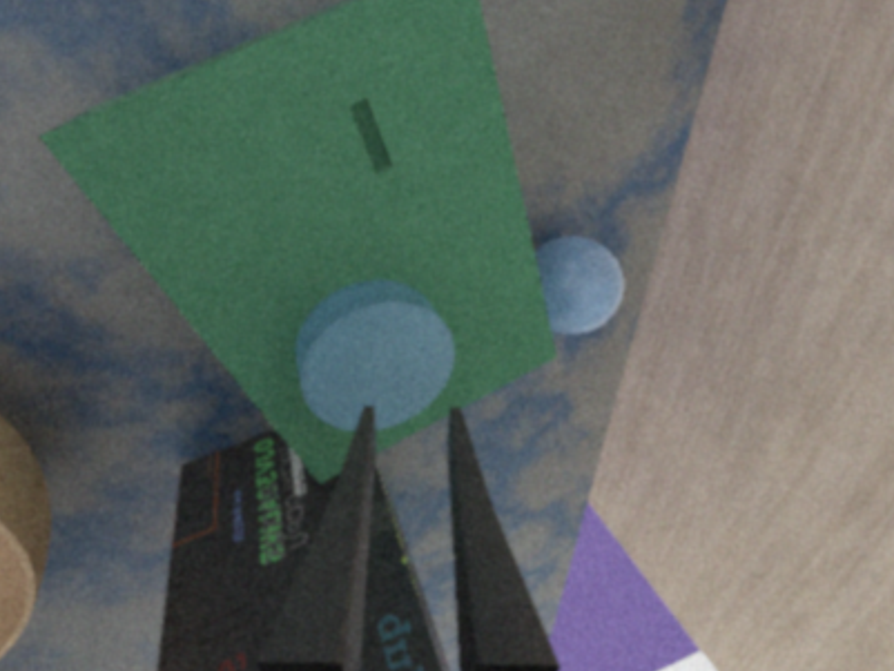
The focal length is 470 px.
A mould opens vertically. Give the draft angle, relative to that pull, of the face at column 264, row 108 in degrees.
Approx. 90°.
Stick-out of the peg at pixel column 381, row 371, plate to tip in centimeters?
Approx. 1.4 centimetres.
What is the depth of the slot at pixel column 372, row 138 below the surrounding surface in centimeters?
Approx. 0.5 centimetres.
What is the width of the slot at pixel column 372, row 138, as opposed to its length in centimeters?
Approx. 0.5 centimetres.
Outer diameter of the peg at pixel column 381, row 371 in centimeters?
Approx. 4.8 centimetres.
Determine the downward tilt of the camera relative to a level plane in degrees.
Approx. 49°.
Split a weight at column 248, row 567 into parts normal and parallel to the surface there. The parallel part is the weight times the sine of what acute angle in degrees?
Approx. 90°.
